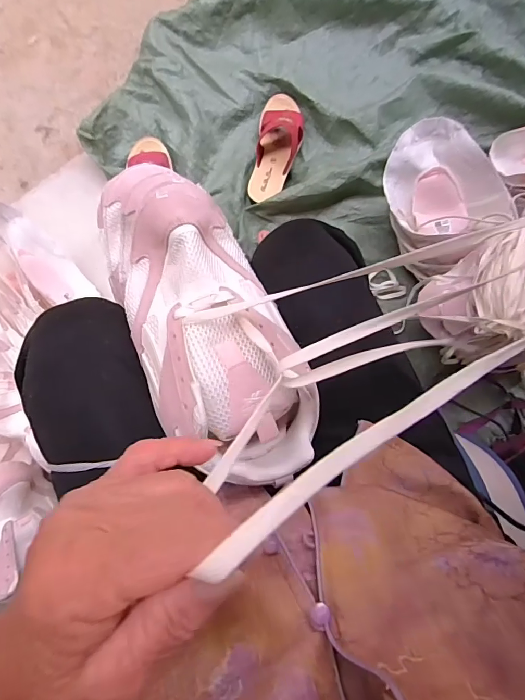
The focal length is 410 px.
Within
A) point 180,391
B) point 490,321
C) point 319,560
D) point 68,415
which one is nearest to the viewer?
point 319,560

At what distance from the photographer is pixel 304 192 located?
29.78 inches

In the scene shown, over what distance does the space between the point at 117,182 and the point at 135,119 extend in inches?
20.86

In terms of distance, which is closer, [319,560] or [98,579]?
[98,579]

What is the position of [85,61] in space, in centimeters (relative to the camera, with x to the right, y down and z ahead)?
(-35.6, -58.0, 82.5)

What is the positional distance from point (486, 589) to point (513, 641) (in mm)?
25

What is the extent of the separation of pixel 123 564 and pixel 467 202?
29.73 inches

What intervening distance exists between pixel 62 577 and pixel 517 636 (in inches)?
8.02

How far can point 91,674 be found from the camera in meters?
0.130

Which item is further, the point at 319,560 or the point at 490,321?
the point at 490,321

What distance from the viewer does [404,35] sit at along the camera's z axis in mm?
849

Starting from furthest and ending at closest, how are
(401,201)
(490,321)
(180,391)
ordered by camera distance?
(401,201) > (490,321) > (180,391)

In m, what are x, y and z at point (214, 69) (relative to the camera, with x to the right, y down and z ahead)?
(-0.094, -0.552, 0.807)

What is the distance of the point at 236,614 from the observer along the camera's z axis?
0.227 m

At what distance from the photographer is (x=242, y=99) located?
0.801 meters

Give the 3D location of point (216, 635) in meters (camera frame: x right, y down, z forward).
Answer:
(-0.026, 0.159, 0.229)

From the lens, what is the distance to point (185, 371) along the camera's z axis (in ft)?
0.993

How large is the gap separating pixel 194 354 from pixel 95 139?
643mm

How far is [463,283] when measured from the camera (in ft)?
2.200

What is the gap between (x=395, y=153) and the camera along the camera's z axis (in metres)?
0.694

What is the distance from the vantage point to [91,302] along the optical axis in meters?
0.357

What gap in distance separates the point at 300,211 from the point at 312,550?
2.215ft

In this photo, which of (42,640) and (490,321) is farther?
(490,321)
